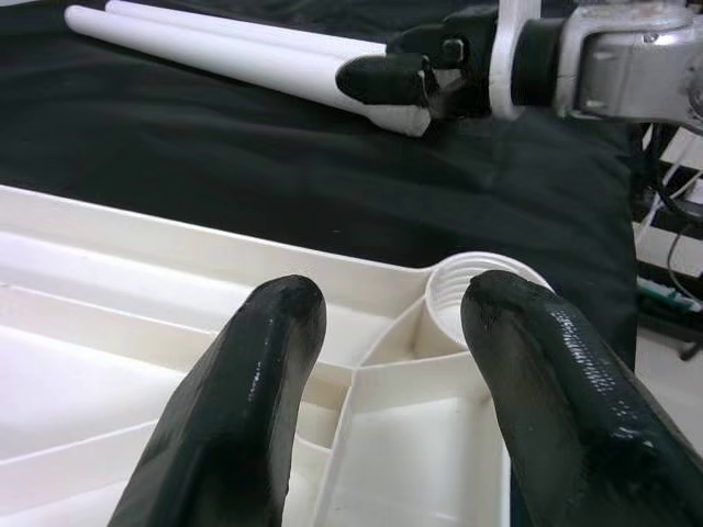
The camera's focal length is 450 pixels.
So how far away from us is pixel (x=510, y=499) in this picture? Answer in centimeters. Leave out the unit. 15.9
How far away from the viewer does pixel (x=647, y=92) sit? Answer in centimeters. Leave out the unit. 22.7
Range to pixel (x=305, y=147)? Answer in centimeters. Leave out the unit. 33.3
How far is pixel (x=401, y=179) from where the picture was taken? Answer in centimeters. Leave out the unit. 30.7
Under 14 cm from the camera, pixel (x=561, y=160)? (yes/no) No.
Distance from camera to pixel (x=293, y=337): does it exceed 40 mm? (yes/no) Yes.
